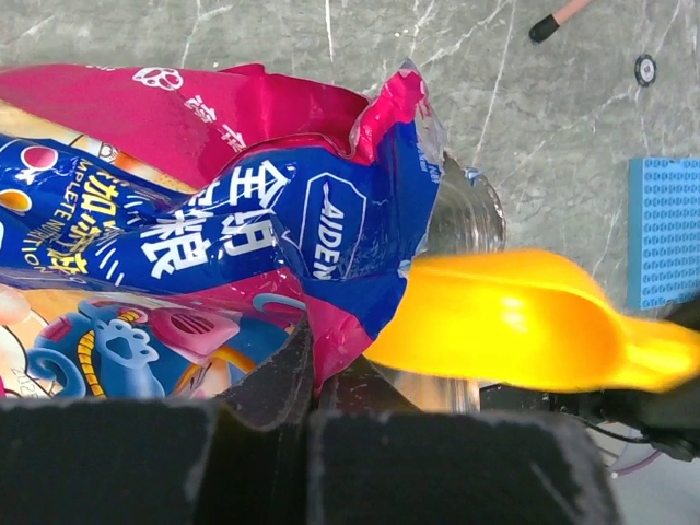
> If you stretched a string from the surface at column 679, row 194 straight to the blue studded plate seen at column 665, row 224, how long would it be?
Roughly 1.9 inches
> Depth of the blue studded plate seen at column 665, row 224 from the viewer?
Roughly 23.8 inches
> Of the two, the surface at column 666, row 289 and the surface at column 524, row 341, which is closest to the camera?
The surface at column 524, row 341
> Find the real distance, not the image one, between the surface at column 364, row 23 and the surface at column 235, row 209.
Roughly 13.3 inches
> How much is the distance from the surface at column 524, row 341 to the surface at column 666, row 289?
Roughly 21.8 inches
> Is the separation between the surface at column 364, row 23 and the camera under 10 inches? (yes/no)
No
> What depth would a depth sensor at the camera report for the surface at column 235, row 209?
Roughly 6.2 inches
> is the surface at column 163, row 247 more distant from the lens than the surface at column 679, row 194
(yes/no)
No
